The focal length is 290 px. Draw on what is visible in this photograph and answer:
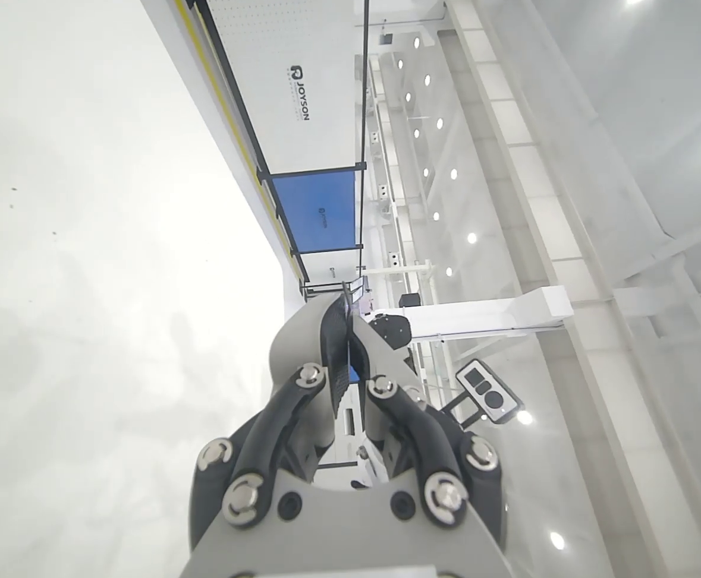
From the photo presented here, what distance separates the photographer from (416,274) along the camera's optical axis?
5940 millimetres

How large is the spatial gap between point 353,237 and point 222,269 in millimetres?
2957

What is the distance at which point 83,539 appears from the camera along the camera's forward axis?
0.511 feet

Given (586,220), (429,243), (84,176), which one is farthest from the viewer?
(429,243)

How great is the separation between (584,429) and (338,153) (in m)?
3.758

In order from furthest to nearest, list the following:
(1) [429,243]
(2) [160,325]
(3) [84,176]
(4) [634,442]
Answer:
(1) [429,243] > (4) [634,442] > (2) [160,325] > (3) [84,176]

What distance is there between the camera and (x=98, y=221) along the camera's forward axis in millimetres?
217

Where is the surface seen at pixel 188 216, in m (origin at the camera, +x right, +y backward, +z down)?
(-0.211, -0.355, -0.093)

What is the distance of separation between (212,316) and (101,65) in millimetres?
278

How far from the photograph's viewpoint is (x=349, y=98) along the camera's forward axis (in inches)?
79.99

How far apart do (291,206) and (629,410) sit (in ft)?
12.080

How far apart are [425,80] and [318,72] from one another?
499.9 cm

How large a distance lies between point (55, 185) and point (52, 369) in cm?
12.6

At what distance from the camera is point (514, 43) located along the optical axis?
12.805 ft

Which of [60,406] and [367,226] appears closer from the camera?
[60,406]

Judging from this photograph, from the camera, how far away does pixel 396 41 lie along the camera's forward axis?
539.2 centimetres

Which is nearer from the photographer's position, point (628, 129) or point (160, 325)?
point (160, 325)

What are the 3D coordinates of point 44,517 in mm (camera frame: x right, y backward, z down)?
(-187, -137, 137)

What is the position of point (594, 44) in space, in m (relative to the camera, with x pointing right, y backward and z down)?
(2.508, -2.919, -2.520)

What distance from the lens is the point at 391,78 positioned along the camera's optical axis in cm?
655.7

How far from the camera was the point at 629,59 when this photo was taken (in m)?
2.616

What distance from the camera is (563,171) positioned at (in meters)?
3.305
